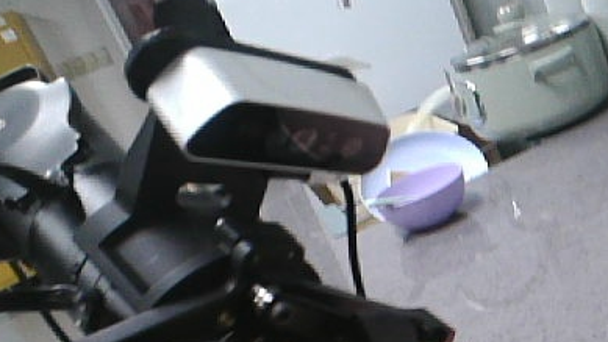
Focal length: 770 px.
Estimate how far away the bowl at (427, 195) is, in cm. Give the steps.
Real span: about 11.7 cm
Edge pixels: (380, 212), (464, 187)
Span in the image = sqrt((464 - 380)^2 + (212 - 187)^2) = 88 px
Distance from the camera = focal length * real span / span in the image = 770 * 11.7 / 88 = 102.4 cm
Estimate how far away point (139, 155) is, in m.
0.23
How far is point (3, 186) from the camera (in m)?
0.28
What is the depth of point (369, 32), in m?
1.77
